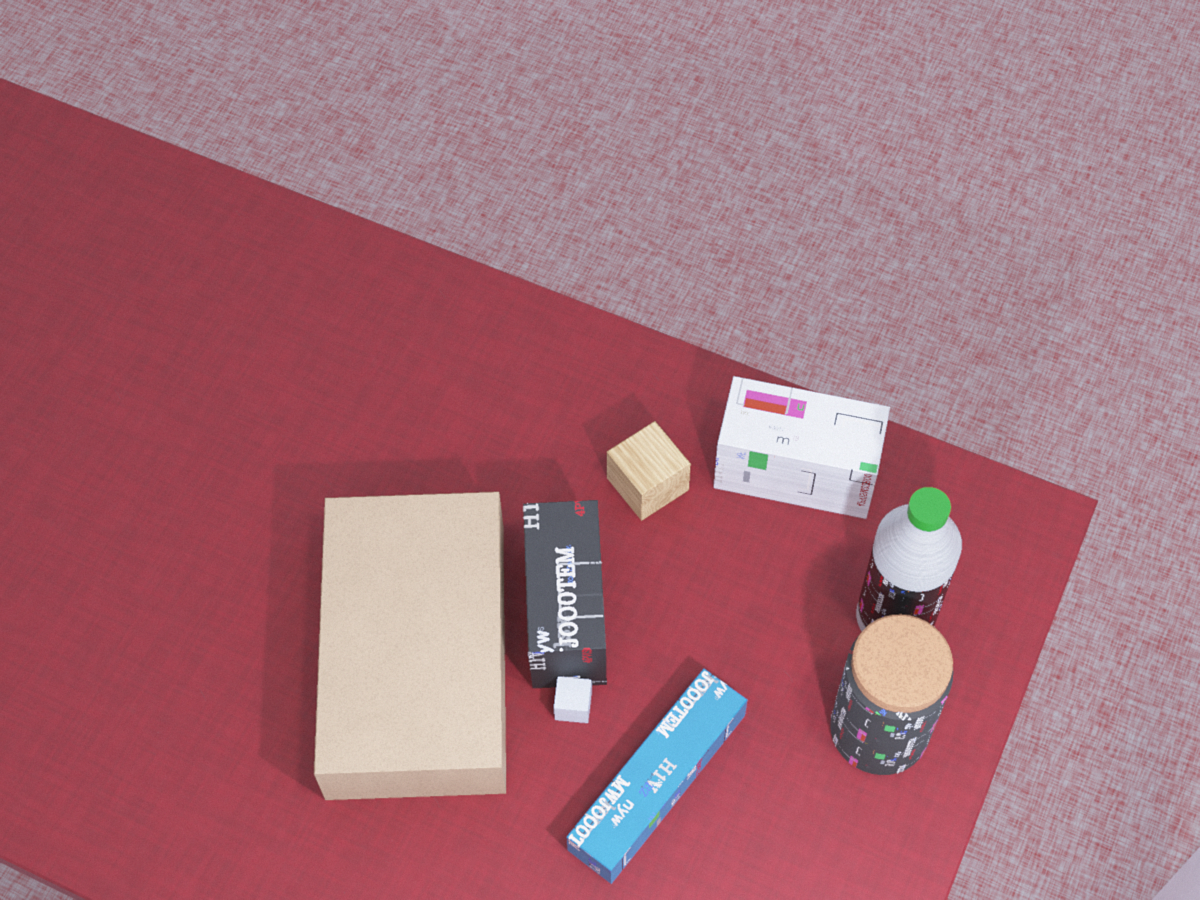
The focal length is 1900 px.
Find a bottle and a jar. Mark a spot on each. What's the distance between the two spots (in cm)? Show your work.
Bottle: at (911, 560), depth ~ 141.2 cm
Jar: at (891, 694), depth ~ 136.8 cm
Gap in the image plane ~ 9.6 cm
Depth gap = 141.2 - 136.8 = 4.4 cm
Total distance = sqrt(gap in the image plane**2 + depth gap**2) = sqrt(9.6**2 + 4.4**2) = 10.6 cm
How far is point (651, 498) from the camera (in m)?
1.578
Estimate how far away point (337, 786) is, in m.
1.461
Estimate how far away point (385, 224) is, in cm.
285.4
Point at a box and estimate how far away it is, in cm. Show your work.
Location: (656, 776)
Opposite edges: (586, 863), (727, 686)
Span in pixels = sqrt((727 - 586)**2 + (863 - 686)**2) = 226 px
Real span ~ 17.7 cm
Depth = focal length * real span / span in pixels = 1900 * 17.7 / 226 = 148.8 cm
